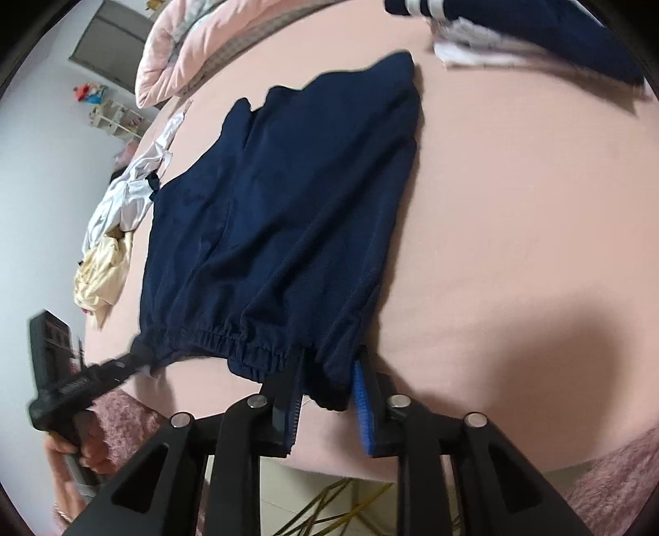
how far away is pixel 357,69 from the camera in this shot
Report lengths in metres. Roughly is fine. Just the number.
0.18
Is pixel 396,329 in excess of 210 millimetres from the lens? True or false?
False
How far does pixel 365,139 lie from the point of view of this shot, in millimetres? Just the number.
137
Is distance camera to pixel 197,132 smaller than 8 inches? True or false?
False
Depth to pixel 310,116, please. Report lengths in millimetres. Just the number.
166
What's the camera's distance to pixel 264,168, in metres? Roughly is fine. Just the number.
0.17
